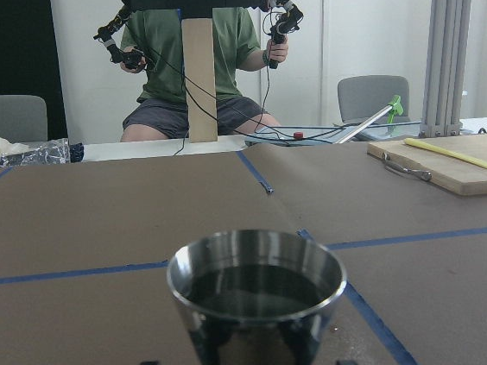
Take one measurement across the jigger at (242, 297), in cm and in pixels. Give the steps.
Real size ~ 6.8 cm
Edges: (173, 297), (338, 297)
Size in the image = 338 - 173 = 165 px
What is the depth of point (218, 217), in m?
0.445
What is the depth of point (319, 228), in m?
0.405
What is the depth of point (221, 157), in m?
0.702
